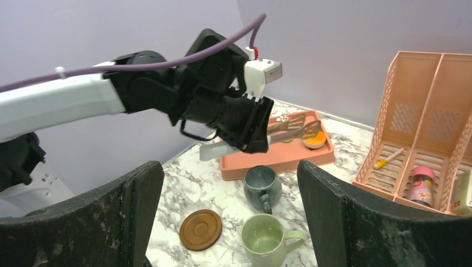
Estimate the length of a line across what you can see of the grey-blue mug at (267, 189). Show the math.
Real span ≈ 8.9 cm
Endpoints: (244, 189), (281, 189)
Span in pixels = 281 - 244 = 37 px
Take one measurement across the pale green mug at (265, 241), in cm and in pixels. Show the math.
Real span ≈ 10.0 cm
Endpoints: (242, 229), (287, 253)
Span in pixels = sqrt((287 - 242)^2 + (253 - 229)^2) = 51 px
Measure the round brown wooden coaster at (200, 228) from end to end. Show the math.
Real span ≈ 10.7 cm
Endpoints: (184, 246), (217, 214)
Span in pixels = sqrt((217 - 184)^2 + (246 - 214)^2) = 46 px
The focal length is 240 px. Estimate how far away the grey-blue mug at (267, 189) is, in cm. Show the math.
Distance = focal length * real span / span in pixels = 240 * 8.9 / 37 = 57.7 cm
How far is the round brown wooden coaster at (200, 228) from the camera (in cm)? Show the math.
Distance = focal length * real span / span in pixels = 240 * 10.7 / 46 = 55.8 cm
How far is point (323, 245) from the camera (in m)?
0.105
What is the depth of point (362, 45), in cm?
65.3
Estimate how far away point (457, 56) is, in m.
0.484
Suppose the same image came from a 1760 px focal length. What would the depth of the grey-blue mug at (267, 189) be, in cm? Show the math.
Distance = focal length * real span / span in pixels = 1760 * 8.9 / 37 = 423.4 cm
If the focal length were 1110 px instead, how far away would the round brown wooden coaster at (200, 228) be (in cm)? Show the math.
Distance = focal length * real span / span in pixels = 1110 * 10.7 / 46 = 258.2 cm
